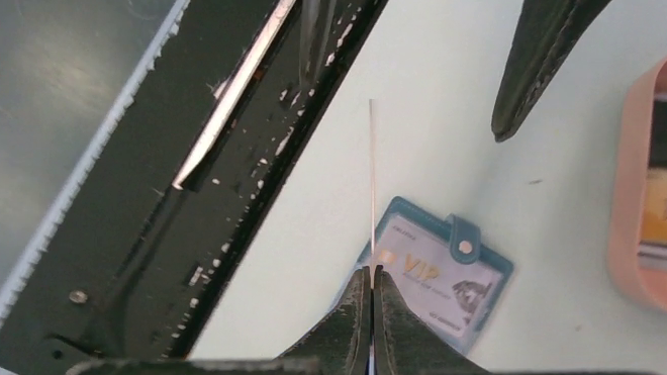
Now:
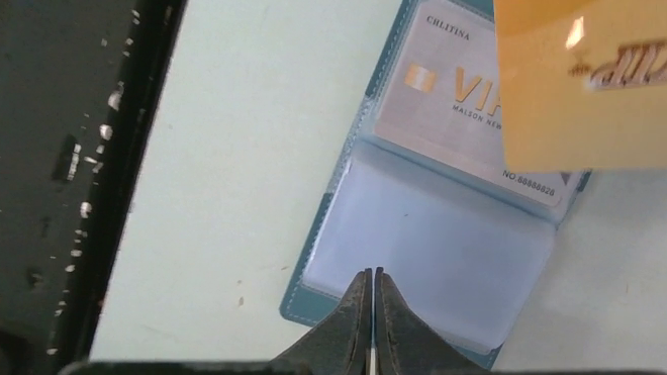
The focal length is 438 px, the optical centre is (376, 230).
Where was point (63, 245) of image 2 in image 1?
[175, 320]
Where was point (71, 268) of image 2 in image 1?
[176, 335]
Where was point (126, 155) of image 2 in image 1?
[223, 276]
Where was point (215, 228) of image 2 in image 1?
[261, 324]
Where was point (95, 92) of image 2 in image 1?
[216, 242]
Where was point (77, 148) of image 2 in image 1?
[199, 269]
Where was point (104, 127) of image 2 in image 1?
[216, 260]
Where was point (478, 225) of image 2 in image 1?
hidden
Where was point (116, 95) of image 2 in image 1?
[226, 245]
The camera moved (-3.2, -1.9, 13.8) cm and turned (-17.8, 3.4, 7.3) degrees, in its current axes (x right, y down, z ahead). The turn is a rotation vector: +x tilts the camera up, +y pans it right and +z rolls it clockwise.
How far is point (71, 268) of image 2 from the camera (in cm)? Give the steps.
Same point in image 1: (176, 335)
Lens distortion: small
Corrected for the turn = (176, 335) rotated by (17.8, -3.4, -7.3) degrees = (158, 224)
Shift in x = 158 - 71 = 87 px
Pixels from centre = 158 - 376 = -218 px
Depth = (focal length * move right - pixels from centre * move ahead) / shift = (438 * (-3.2) - (-218) * 13.8) / 87 = (-1401.6 - (-3008.4)) / 87 = 1606.8 / 87 = 18.5 cm
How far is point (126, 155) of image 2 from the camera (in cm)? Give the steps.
Same point in image 1: (223, 276)
Lens distortion: small
Corrected for the turn = (223, 276) rotated by (17.8, -3.4, -7.3) degrees = (190, 160)
Shift in x = 190 - 126 = 64 px
Pixels from centre = 190 - 376 = -186 px
Depth = (focal length * move right - pixels from centre * move ahead) / shift = (438 * (-3.2) - (-186) * 13.8) / 64 = (-1401.6 - (-2566.8)) / 64 = 1165.2 / 64 = 18.2 cm
